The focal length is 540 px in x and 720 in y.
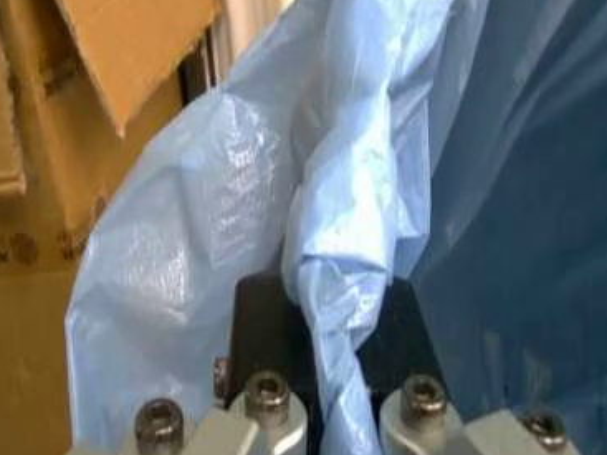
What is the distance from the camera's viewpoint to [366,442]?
9.6cm

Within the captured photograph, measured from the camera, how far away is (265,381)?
0.095m

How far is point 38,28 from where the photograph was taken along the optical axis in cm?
42.7

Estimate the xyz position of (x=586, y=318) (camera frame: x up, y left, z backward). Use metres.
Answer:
(-0.028, -0.114, -0.223)

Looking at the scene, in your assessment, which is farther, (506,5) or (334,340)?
(506,5)

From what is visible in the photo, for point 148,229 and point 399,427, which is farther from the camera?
point 148,229

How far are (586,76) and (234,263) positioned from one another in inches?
5.15

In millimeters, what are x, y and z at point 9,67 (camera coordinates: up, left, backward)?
(95, 232, -410)

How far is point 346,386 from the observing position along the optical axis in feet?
0.324

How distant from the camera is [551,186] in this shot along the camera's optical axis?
20.8 cm

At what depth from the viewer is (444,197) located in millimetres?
205

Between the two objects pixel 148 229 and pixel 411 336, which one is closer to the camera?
pixel 411 336

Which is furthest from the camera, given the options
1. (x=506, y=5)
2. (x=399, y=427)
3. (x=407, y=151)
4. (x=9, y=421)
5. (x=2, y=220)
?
(x=9, y=421)

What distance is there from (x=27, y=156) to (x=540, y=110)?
1.312 feet

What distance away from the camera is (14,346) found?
1.689ft

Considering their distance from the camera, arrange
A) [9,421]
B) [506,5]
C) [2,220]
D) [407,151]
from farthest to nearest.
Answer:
[9,421] → [2,220] → [506,5] → [407,151]

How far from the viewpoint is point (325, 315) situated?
10.1cm

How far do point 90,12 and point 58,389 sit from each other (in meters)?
0.291

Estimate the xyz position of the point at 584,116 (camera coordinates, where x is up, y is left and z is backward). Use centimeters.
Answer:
(2.9, -9.9, -19.6)

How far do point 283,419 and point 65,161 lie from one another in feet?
1.399

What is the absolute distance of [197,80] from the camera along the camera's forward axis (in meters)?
0.745

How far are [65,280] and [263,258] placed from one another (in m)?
0.404

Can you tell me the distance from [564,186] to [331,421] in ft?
0.488
